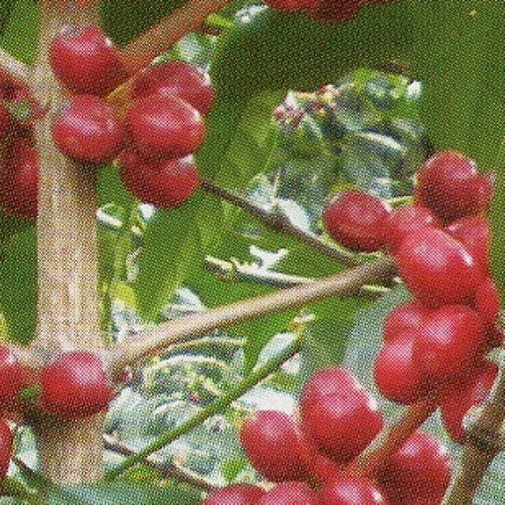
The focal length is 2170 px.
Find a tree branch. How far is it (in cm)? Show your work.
Position in the image: (247, 311)
Opposite edges: (107, 357), (391, 265)
Apparent size = √((391 - 107)² + (357 - 265)²) = 299 px
True size ≈ 5.7 cm
Distance = focal length · true size / apparent size = 2170 · 5.7 / 299 = 41.4 cm
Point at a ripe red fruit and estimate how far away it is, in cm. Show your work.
Position in the image: (437, 268)
Opposite edges: (402, 241), (473, 296)
Apparent size = √((473 - 402)² + (296 - 241)²) = 90 px
True size ≈ 1.5 cm
Distance = focal length · true size / apparent size = 2170 · 1.5 / 90 = 36.2 cm
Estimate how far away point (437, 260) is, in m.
0.360
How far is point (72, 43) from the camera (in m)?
0.408
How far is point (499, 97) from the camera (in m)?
0.482
